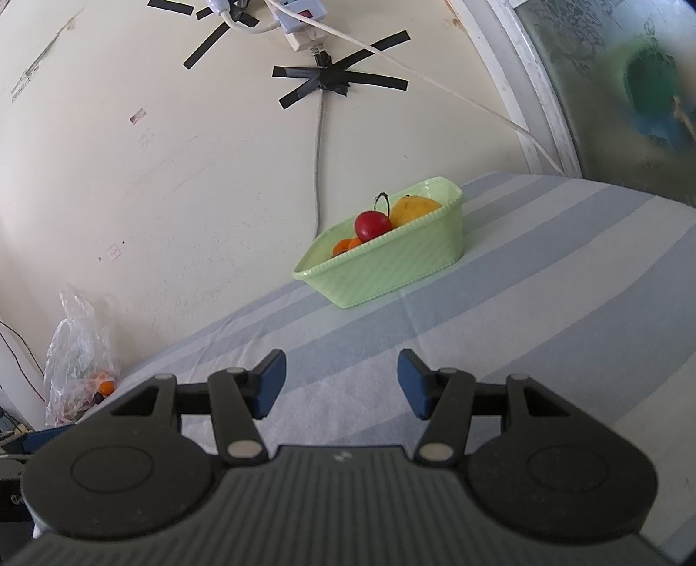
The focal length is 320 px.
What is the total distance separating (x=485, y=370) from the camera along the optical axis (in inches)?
5.93

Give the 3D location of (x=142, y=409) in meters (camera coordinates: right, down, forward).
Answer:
(-0.053, 0.034, 0.070)

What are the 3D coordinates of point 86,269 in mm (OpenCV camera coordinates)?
(-522, -26, 511)

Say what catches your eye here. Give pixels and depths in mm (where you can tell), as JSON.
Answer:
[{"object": "pale green basket", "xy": [392, 274], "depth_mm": 270}, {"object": "yellow fruit", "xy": [413, 208], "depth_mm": 257}, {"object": "clear plastic bag", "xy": [78, 366]}, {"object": "red apple", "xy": [372, 225], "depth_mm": 252}]

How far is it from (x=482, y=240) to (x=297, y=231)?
0.309 m

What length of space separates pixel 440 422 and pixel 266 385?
5.8 centimetres

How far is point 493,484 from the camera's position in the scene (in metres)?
0.045

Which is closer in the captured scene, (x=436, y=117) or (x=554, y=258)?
(x=554, y=258)

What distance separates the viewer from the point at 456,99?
0.431 m

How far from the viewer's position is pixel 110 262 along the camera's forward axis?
0.510 metres

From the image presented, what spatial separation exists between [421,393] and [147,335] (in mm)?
637

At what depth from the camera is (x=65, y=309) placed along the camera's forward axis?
1.649 feet

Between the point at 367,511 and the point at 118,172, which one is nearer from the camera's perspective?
the point at 367,511

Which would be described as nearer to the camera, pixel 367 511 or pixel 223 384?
pixel 367 511

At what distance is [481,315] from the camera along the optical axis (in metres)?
0.190

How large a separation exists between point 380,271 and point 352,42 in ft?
1.237

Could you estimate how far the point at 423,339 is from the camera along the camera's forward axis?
0.202 metres

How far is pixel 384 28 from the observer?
1.266ft
